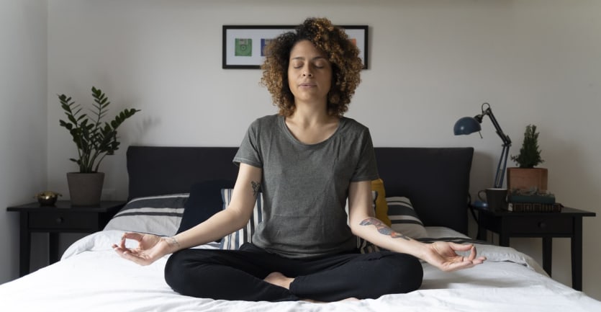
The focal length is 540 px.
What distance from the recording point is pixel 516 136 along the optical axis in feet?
10.8

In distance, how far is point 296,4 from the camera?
131 inches

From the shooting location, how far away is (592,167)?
10.8 feet

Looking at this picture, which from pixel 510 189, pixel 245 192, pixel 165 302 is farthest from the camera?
pixel 510 189

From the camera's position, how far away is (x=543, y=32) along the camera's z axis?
130 inches

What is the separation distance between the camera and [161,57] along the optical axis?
3328 mm

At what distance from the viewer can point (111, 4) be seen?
3.33 metres

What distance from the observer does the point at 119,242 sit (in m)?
2.32

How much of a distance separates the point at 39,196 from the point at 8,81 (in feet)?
2.14

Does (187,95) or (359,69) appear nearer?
(359,69)

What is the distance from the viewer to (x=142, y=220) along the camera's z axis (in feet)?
9.04

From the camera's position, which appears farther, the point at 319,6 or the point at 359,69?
the point at 319,6

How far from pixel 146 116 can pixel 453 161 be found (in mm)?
1856

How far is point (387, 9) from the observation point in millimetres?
3291

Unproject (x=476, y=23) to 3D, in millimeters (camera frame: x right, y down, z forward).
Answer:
(1067, -805, 3293)

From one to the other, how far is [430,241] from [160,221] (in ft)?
4.40

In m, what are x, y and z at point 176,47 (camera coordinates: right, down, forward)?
(-0.76, -0.67, 3.33)

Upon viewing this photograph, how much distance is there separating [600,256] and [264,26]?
2.50m

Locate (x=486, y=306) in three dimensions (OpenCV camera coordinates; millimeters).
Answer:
(478, 386, 1389)

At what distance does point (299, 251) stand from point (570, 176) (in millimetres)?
2245

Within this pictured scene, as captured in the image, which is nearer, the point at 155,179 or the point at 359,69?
the point at 359,69

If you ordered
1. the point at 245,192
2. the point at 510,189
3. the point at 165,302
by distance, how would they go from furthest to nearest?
the point at 510,189 > the point at 245,192 > the point at 165,302

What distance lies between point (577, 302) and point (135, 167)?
8.08 ft
